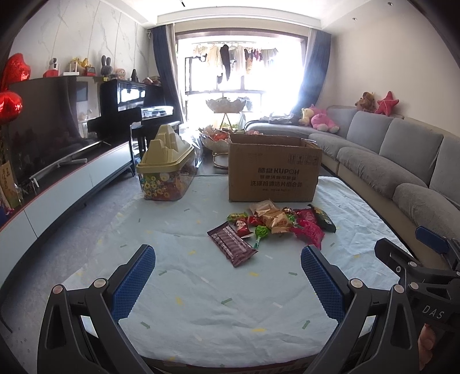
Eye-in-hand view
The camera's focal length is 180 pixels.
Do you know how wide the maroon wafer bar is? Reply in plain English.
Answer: That'd be about 4.0 centimetres.
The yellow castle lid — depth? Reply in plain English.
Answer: It's about 41.7 centimetres away.
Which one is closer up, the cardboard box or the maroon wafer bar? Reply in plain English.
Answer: It's the maroon wafer bar.
